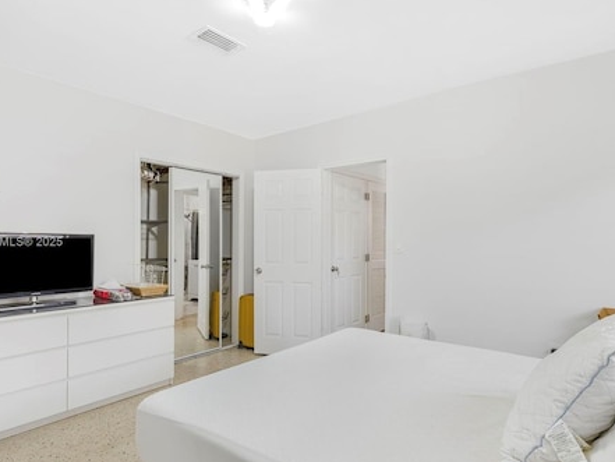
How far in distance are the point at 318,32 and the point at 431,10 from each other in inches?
27.3

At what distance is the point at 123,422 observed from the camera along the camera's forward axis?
2.61 meters

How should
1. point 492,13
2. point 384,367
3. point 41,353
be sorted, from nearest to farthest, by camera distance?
1. point 384,367
2. point 492,13
3. point 41,353

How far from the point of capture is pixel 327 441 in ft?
3.70

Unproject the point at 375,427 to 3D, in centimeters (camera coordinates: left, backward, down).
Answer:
(-23, -120, 66)

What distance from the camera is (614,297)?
8.10 ft

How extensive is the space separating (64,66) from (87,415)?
2559 millimetres

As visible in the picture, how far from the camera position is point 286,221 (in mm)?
4193

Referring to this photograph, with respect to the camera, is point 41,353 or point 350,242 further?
point 350,242

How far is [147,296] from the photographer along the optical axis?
10.5 feet

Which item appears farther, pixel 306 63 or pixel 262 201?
pixel 262 201

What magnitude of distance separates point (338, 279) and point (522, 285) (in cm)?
195

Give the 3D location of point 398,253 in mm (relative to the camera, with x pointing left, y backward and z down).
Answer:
(-893, -3551, 222)

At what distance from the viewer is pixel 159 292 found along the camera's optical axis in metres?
3.28

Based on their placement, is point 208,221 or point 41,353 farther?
point 208,221

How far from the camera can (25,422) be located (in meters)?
2.48

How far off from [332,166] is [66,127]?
94.7 inches

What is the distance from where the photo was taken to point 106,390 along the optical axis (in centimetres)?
286

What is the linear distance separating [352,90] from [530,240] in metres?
1.96

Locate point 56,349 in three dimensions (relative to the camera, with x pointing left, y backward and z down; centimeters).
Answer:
(171, -263, 82)

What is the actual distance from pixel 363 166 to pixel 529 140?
182 cm

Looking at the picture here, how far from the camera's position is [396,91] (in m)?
3.32

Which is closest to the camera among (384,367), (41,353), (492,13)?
(384,367)
